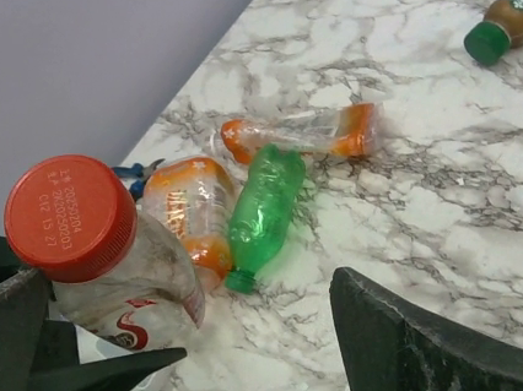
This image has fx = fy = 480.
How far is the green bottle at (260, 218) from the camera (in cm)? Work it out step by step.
Real size ≈ 15.5 cm
Opposite edges: (236, 291), (283, 152)
Size in pixels = √((283 − 236)² + (291 − 152)²) = 147 px
Distance = focal length × real size ÷ size in pixels = 480 × 15.5 ÷ 147 = 50.6 cm
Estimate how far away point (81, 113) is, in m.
0.732
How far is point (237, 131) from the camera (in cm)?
55.7
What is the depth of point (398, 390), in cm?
9.4
